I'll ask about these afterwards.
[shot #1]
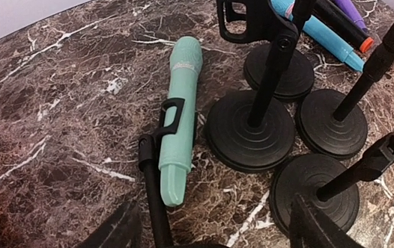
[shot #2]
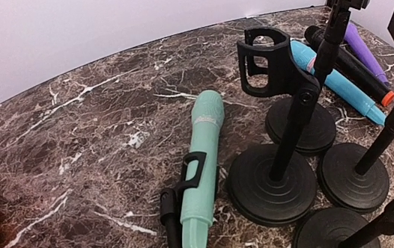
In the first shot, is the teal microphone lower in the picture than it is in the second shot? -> no
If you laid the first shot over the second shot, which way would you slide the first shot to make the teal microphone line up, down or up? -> down
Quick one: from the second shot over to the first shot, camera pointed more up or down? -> down
